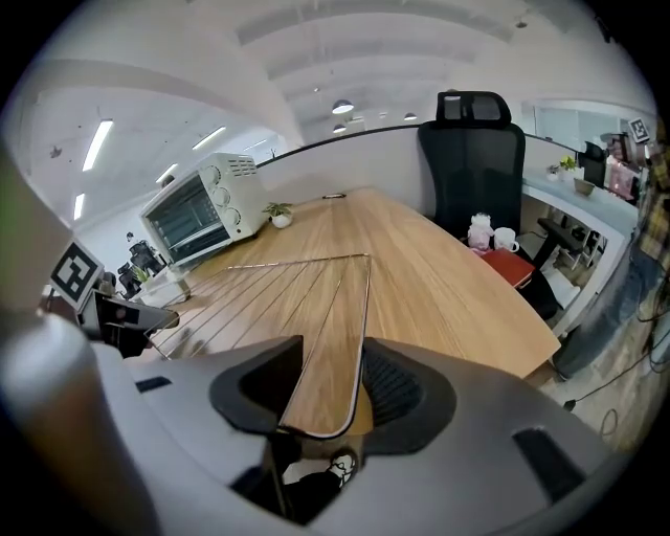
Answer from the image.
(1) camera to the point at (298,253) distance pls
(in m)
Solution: 0.291 meters, roughly.
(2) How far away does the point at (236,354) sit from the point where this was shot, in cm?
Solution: 6.3 centimeters, roughly.
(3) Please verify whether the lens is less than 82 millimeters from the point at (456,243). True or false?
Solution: false
